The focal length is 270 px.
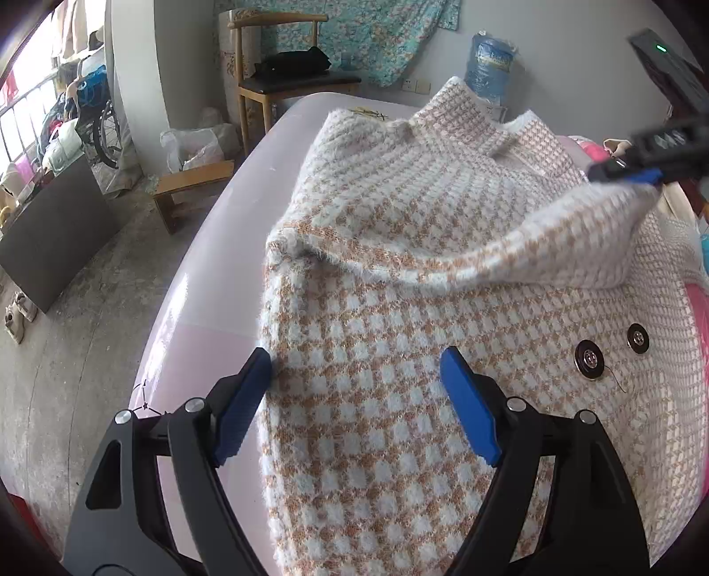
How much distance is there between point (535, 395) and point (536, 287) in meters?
0.07

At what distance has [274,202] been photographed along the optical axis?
0.639 ft

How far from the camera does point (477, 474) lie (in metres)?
0.09

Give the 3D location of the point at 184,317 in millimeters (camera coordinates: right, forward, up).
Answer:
(-99, 133, -20)

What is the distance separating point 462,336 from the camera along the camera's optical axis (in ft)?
0.43

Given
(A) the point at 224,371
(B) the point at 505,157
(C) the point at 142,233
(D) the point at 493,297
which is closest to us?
(A) the point at 224,371

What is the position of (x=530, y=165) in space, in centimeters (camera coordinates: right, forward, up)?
(22.4, 27.5, 15.1)

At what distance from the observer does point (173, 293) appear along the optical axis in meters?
0.14

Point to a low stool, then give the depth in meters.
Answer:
(191, 186), 0.717 meters

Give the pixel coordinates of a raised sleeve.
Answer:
[576,231]

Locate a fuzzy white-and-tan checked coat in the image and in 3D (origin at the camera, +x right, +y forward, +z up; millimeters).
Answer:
[399, 275], at (22, 138, 4)

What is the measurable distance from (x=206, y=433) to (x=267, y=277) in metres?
0.09

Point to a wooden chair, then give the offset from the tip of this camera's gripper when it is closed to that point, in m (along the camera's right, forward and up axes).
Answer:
(284,80), offset (-0.271, 0.661, 0.797)

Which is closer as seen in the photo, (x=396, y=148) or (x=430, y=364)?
(x=430, y=364)

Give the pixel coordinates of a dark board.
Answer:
(53, 231)

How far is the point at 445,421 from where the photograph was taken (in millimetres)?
104

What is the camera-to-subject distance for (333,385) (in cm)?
11.0

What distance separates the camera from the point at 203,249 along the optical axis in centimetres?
16.3

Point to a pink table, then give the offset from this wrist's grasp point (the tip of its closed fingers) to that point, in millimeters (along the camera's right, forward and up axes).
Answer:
(208,284), offset (-89, 17, 34)

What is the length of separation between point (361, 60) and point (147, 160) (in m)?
1.33

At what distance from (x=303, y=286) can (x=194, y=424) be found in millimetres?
85

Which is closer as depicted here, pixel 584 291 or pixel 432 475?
pixel 432 475

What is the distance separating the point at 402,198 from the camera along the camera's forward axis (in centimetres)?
17.2
